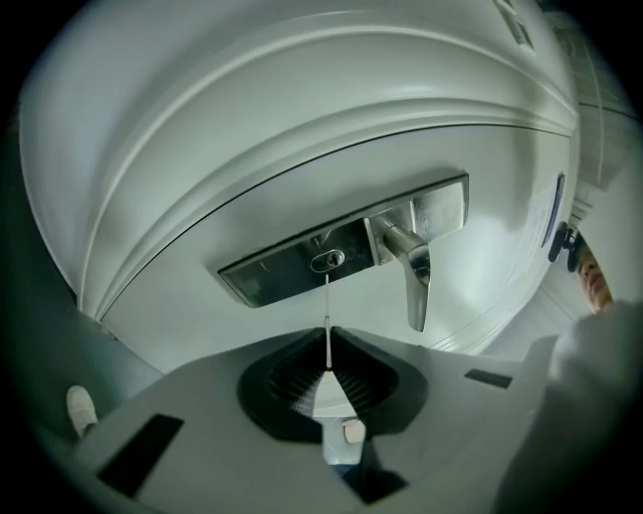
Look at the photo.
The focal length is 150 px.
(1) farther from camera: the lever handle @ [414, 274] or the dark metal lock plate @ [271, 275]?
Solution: dark metal lock plate
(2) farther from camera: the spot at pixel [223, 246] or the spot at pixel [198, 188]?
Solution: spot at pixel [223, 246]
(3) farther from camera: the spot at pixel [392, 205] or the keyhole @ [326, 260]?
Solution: keyhole @ [326, 260]
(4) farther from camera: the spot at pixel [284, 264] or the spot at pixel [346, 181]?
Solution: spot at pixel [284, 264]
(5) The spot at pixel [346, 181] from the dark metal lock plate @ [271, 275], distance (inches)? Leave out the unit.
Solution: 5.1
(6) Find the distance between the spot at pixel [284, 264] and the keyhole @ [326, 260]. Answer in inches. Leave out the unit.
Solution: 1.8
